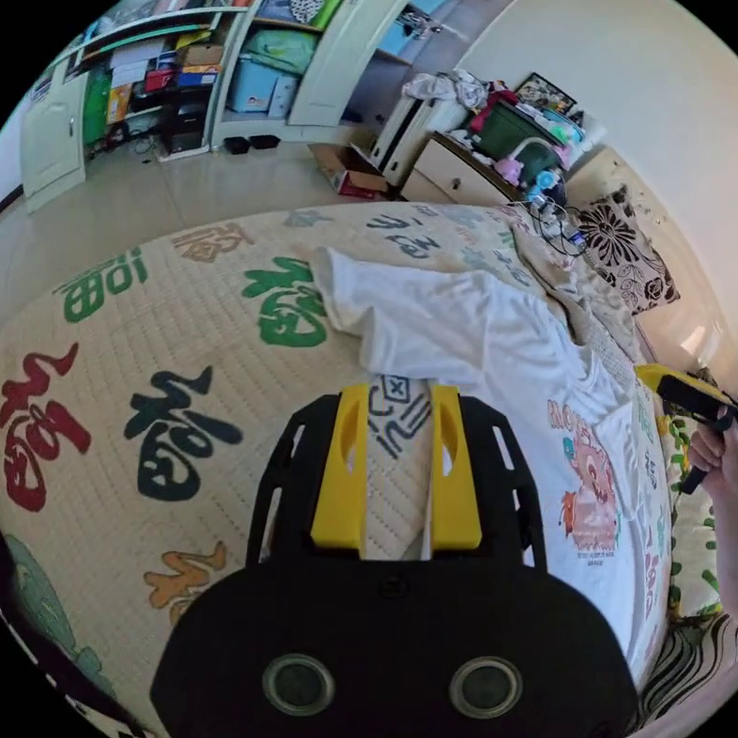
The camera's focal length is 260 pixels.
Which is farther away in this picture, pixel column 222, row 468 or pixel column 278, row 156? pixel column 278, row 156
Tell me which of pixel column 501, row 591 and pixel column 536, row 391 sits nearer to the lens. pixel column 501, row 591
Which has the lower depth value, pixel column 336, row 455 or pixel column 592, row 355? pixel column 336, row 455
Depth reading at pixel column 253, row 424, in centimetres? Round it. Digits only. 16
